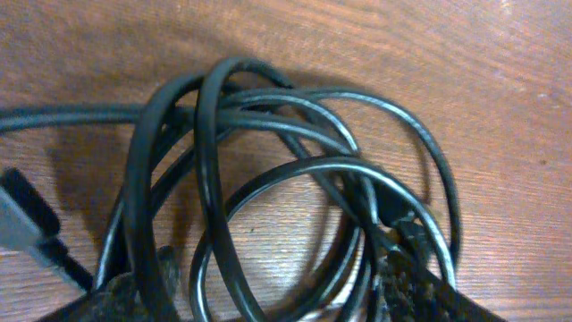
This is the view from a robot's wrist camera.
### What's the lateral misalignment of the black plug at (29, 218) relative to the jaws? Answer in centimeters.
6.8 cm to the left

